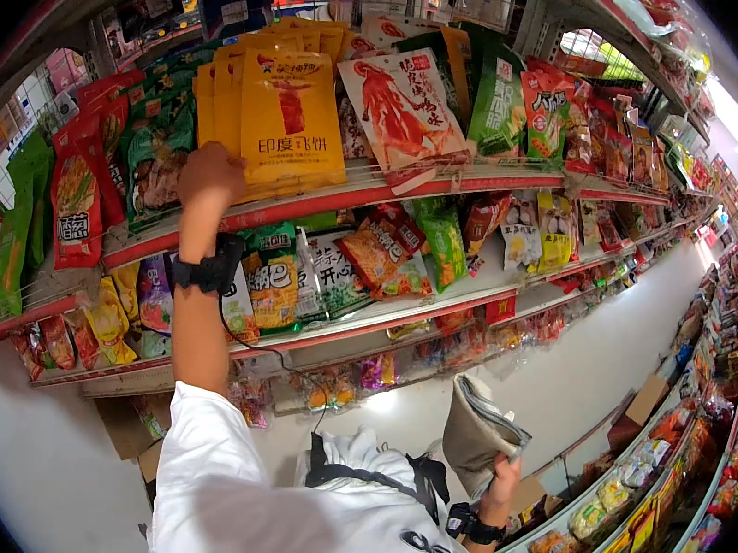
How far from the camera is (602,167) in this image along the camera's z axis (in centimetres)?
55.2

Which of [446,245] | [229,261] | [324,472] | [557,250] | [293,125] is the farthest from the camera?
[557,250]

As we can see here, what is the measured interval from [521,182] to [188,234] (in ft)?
1.75

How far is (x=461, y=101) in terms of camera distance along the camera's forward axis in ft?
1.41

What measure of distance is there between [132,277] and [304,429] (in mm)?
1053

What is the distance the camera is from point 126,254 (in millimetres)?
299

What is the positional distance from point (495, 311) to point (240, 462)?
94.6 centimetres

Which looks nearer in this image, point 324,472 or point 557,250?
point 324,472

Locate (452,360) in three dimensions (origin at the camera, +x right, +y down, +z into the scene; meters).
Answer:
(0.378, 0.380, 1.215)

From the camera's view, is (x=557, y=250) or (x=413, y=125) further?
(x=557, y=250)

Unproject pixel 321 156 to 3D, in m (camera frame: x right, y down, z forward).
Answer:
(-0.064, -0.162, 0.356)

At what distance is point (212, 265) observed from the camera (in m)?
0.25

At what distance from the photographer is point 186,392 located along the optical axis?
0.24 meters

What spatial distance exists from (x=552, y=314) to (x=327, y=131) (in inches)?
60.76

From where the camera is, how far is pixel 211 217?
0.24 meters

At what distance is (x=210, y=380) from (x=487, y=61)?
22.94 inches

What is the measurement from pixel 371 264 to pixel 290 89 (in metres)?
0.40

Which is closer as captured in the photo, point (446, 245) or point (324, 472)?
point (324, 472)

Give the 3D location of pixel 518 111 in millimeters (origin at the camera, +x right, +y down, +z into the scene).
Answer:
(258, -287, 381)

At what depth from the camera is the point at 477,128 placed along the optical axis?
39.5cm

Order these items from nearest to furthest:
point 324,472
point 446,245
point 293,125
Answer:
point 293,125
point 324,472
point 446,245

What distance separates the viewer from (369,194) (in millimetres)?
385

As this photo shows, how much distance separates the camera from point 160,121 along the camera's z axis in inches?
12.54
